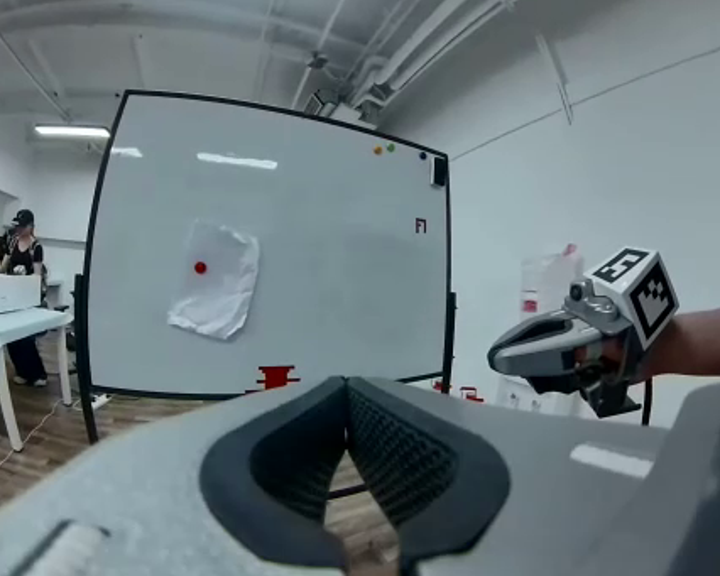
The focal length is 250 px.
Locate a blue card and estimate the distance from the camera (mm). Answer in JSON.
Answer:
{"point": null, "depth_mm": null}
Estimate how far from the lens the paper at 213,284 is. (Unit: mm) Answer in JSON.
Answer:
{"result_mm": 643}
